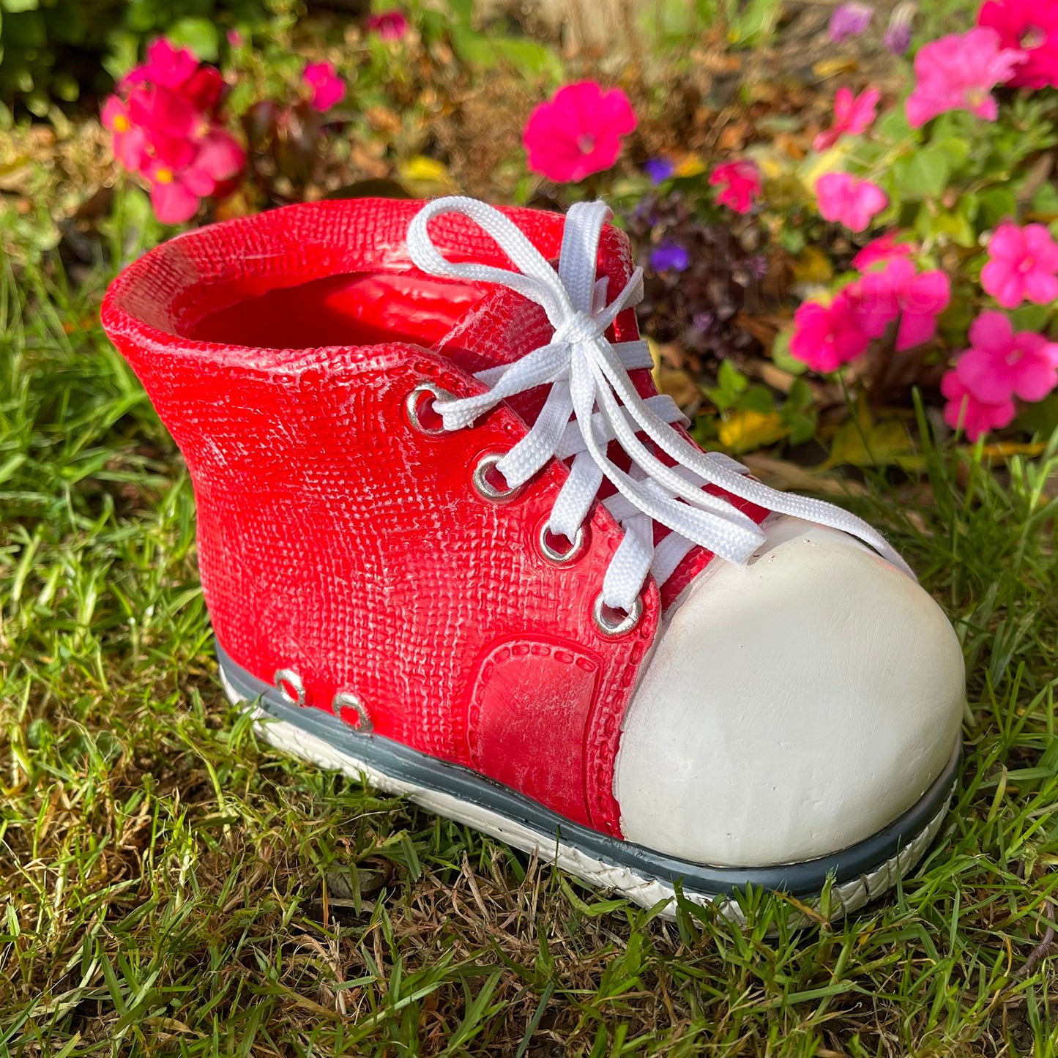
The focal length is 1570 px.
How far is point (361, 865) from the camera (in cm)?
42.0
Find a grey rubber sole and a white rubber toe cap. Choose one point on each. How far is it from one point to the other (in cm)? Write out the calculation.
Grey rubber sole: pixel (577, 839), depth ≈ 39.4 cm
White rubber toe cap: pixel (788, 705), depth ≈ 36.2 cm
Offset across the image ≈ 6.1 cm
Depth offset = 39.4 − 36.2 = 3.2 cm
Straight-line distance = √(offset across the image² + depth offset²) = √(6.1² + 3.2²) = 6.9 cm
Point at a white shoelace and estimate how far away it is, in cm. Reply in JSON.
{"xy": [606, 411], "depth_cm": 38.5}
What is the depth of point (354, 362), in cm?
35.7
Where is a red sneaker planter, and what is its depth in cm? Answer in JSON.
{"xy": [534, 554], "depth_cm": 38.0}
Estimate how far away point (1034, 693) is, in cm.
44.8
